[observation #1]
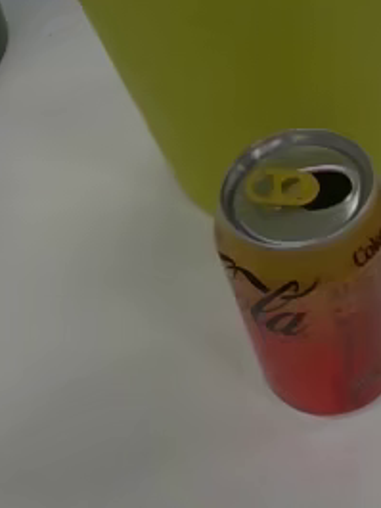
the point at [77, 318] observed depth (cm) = 40.6
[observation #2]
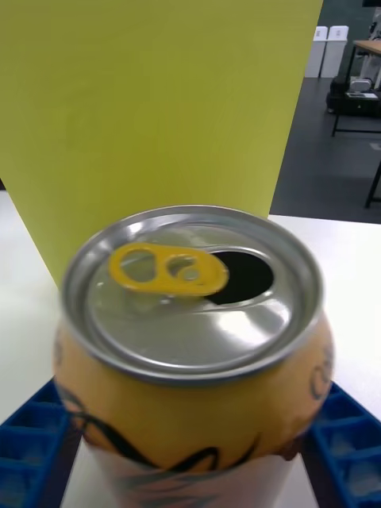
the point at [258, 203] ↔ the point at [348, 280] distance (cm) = 11.3
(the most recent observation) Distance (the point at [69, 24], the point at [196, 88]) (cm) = 4.5
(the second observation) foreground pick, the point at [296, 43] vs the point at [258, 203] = point at [296, 43]
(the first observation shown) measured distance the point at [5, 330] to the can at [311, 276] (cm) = 21.9
